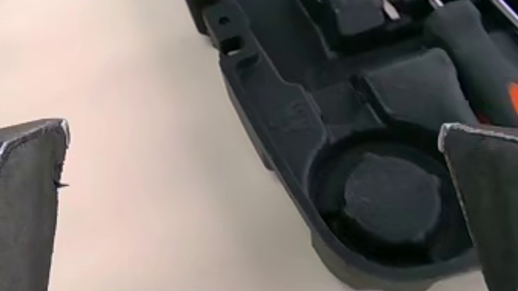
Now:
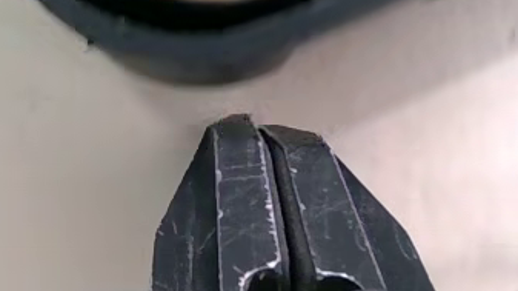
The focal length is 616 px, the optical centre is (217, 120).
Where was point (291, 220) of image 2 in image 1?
on the gripper
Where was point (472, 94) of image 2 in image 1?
out of view
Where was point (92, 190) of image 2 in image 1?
out of view
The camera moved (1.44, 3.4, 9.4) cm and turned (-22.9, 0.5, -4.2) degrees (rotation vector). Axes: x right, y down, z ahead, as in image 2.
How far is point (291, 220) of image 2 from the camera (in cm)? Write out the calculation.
Same point in image 1: it moves with the camera, so can't triangulate
Depth: about 7.1 cm
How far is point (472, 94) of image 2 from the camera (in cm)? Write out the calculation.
Same point in image 1: out of view, so can't triangulate
Depth: about 11.1 cm
